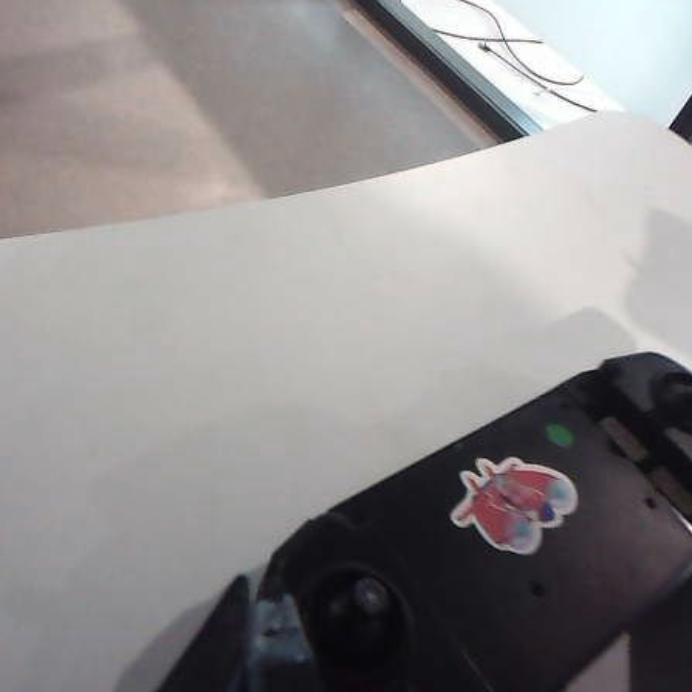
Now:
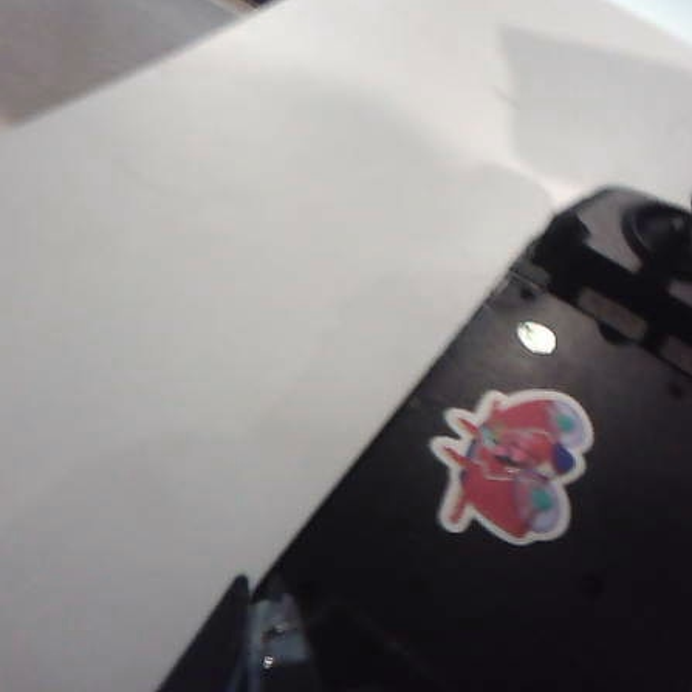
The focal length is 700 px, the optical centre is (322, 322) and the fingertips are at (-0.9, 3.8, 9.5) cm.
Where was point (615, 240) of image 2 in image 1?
[640, 388]
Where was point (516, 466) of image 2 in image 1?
[513, 505]
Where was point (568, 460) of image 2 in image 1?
[550, 515]
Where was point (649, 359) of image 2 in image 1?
[638, 475]
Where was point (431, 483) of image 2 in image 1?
[452, 494]
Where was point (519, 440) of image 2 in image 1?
[521, 491]
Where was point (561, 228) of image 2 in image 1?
[605, 369]
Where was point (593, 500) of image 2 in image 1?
[558, 543]
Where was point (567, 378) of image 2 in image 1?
[571, 467]
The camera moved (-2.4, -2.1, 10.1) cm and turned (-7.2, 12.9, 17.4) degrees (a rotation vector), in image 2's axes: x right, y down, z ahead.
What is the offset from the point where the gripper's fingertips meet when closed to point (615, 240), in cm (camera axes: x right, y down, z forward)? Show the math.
Match in image 1: (640, 388)
Lens distortion: small
Without the rotation = (640, 388) rotated by (7.2, -12.9, -17.4) degrees = (459, 231)
Parallax in x = 459 - 615 = -156 px
Pixels from centre = 459 - 322 = 137 px
Depth = (focal length * move right - pixels from centre * move ahead) / parallax = (700 * (-2.4) - 137 * 10.1) / (-156) = (-1680 - 1383.7) / (-156) = -3063.7 / (-156) = 19.6 cm
Right of the camera = (x - centre x) * depth / focal length = (615 - 322) * 19.6 / 700 = 8.2 cm
Down from the camera = (y - centre y) * depth / focal length = (240 - 322) * 19.6 / 700 = -2.3 cm
Offset = (right, down, depth) - fingertips = (8.2, -2.3, 19.6) - (-0.9, 3.8, 9.5) = (9.1, -6.1, 10.1) cm
Is that point where the fingertips would close? no
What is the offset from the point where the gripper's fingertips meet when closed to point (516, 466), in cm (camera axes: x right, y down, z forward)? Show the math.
Match in image 1: (513, 505)
Lens distortion: small
Without the rotation = (513, 505) rotated by (7.2, -12.9, -17.4) degrees = (381, 371)
Parallax in x = 381 - 516 = -135 px
Pixels from centre = 381 - 322 = 59 px
Depth = (focal length * move right - pixels from centre * move ahead) / parallax = (700 * (-2.4) - 59 * 10.1) / (-135) = (-1680 - 595.9) / (-135) = -2275.9 / (-135) = 16.9 cm
Right of the camera = (x - centre x) * depth / focal length = (516 - 322) * 16.9 / 700 = 4.7 cm
Down from the camera = (y - centre y) * depth / focal length = (466 - 322) * 16.9 / 700 = 3.5 cm
Offset = (right, down, depth) - fingertips = (4.7, 3.5, 16.9) - (-0.9, 3.8, 9.5) = (5.6, -0.3, 7.4) cm
Is that point where the fingertips would close? no
